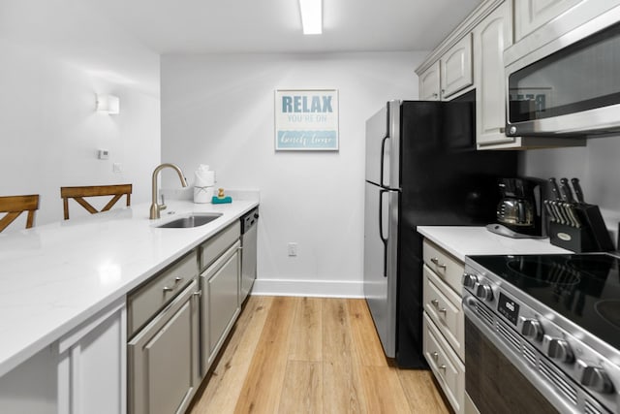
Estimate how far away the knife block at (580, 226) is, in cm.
141.7
